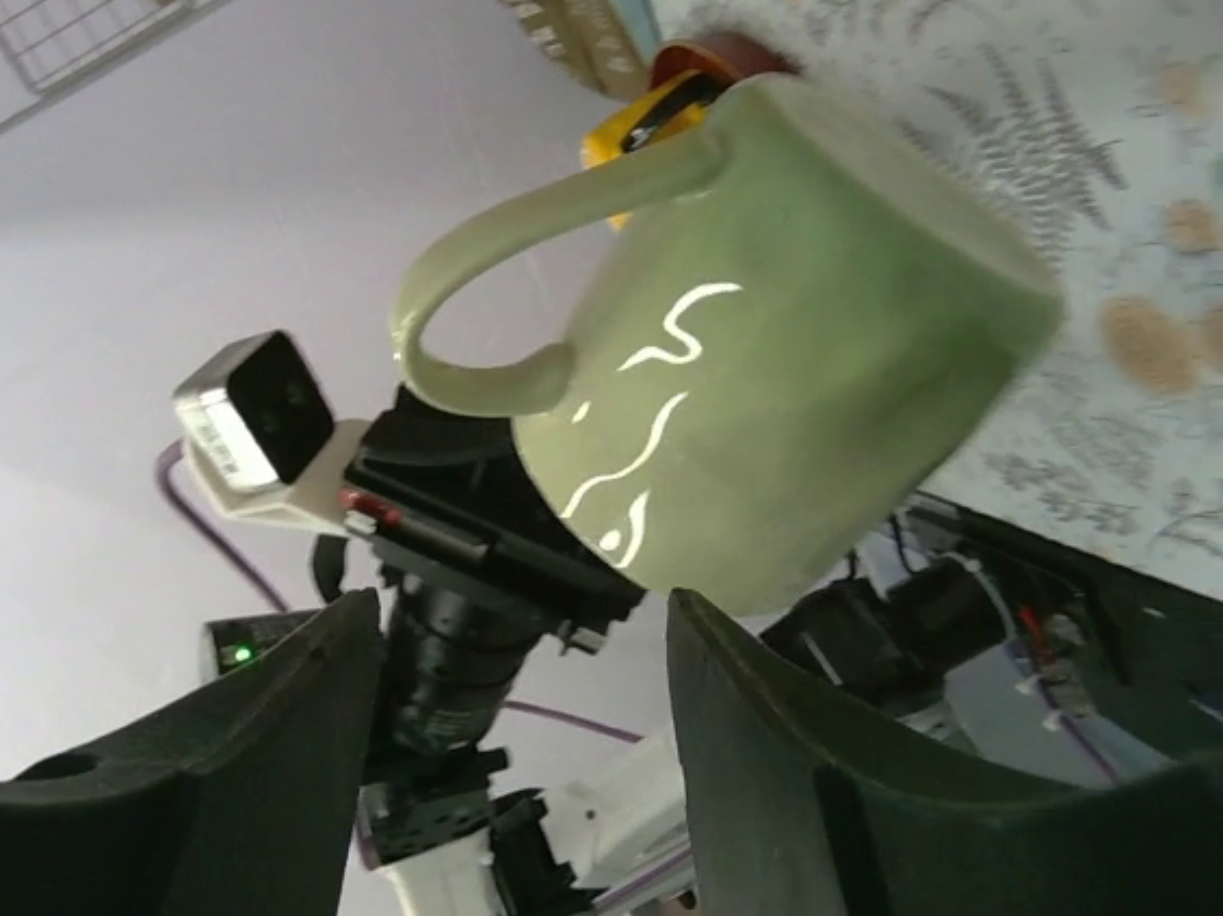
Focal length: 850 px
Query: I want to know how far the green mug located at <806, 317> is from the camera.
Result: Estimated at 149 millimeters.
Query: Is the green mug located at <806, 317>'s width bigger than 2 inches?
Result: Yep
